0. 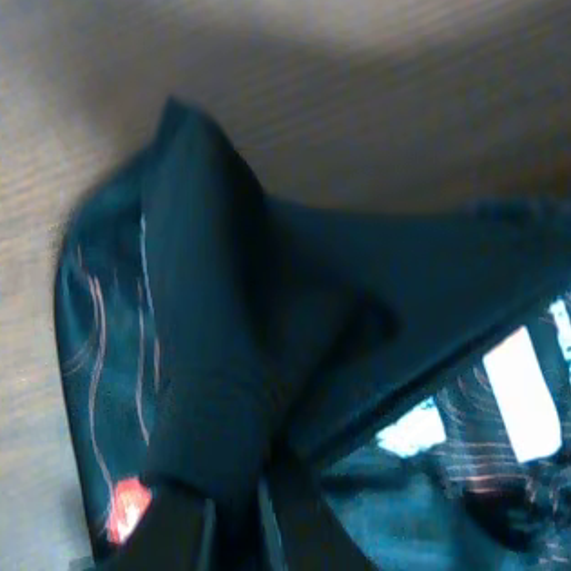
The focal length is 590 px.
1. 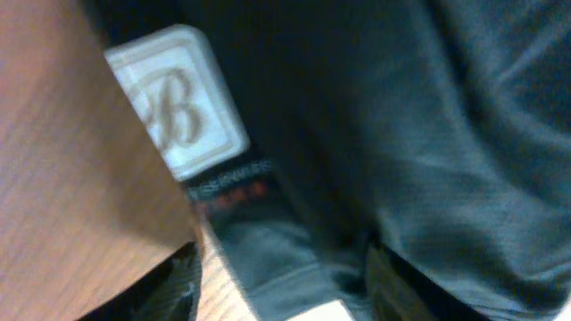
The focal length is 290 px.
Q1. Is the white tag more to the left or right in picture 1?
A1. left

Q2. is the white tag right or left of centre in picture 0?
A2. right

